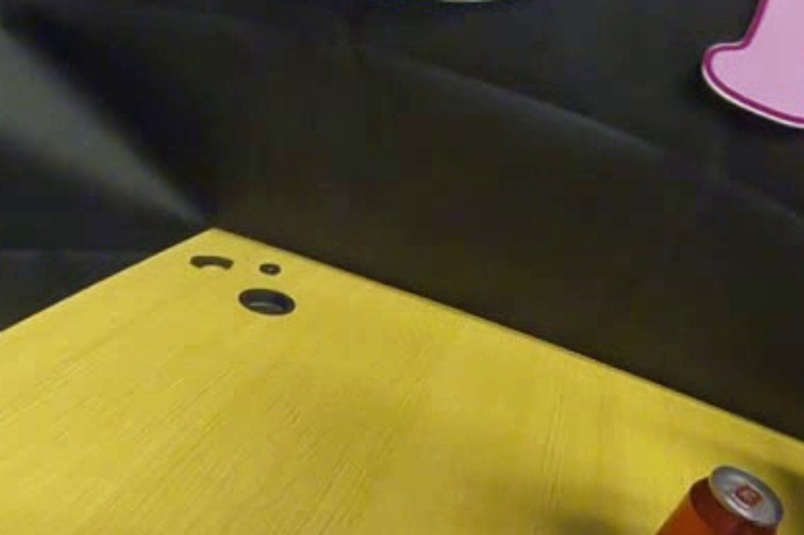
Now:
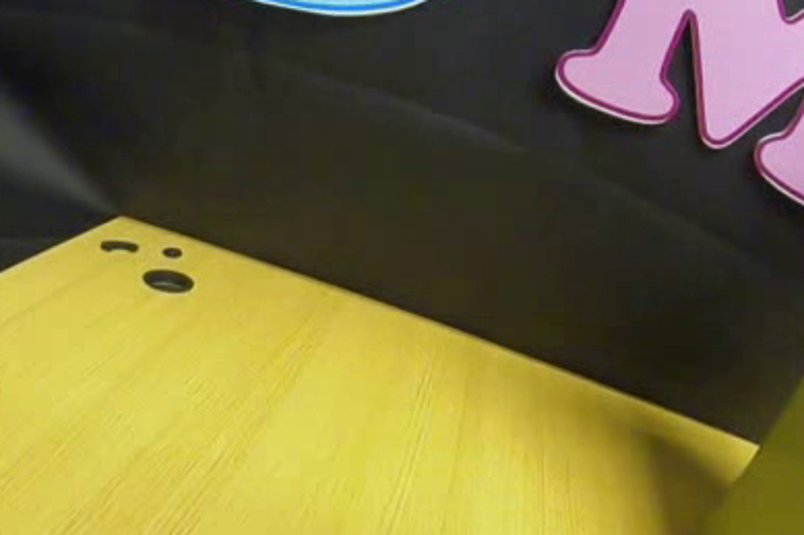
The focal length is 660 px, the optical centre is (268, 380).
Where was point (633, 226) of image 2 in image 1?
[782, 243]
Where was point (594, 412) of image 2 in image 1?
[734, 447]
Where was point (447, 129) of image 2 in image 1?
[583, 131]
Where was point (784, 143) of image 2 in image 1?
out of view
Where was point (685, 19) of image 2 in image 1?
out of view
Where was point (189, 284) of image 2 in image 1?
[289, 304]
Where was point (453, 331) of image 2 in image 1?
[583, 358]
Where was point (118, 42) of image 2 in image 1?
[207, 35]
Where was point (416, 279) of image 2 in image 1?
[546, 301]
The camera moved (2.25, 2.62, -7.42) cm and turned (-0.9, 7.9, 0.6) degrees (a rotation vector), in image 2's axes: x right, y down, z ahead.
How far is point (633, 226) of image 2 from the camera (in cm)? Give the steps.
Same point in image 1: (782, 243)
Lens distortion: too large to triangulate
Depth by eye ~ 56.7 cm
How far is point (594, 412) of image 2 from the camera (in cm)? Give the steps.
Same point in image 1: (734, 447)
Lens distortion: too large to triangulate
Depth by eye ~ 67.1 cm
